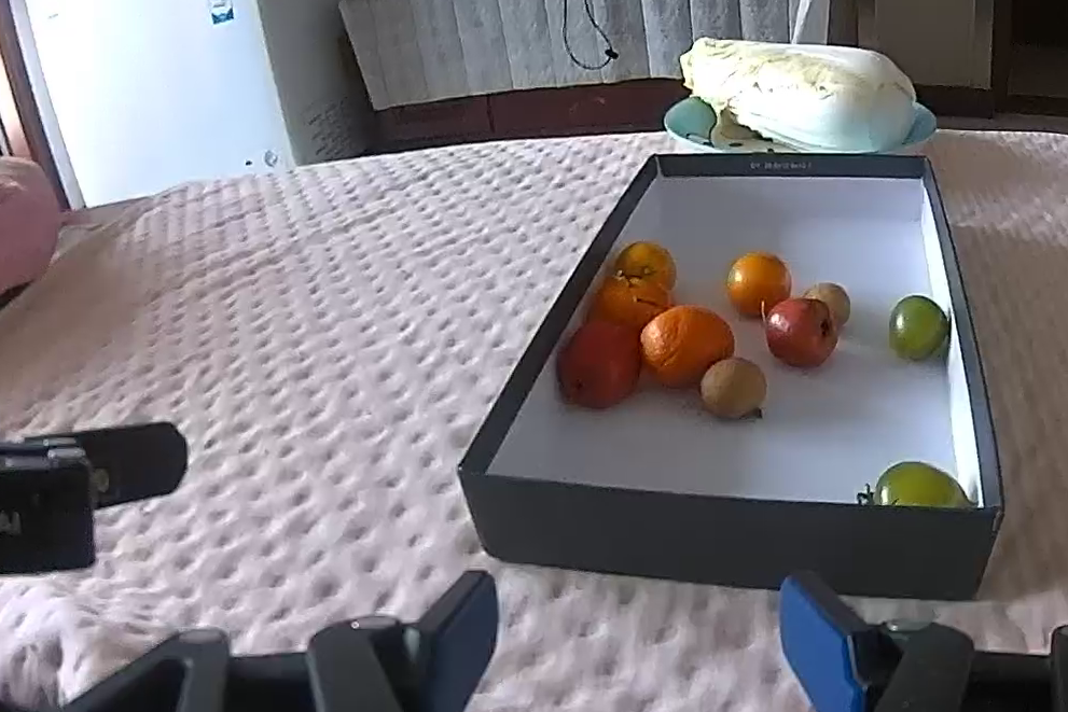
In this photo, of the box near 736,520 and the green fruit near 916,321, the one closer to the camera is the box.
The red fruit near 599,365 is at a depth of 0.33 meters.
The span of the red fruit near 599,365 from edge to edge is 0.03 meters.
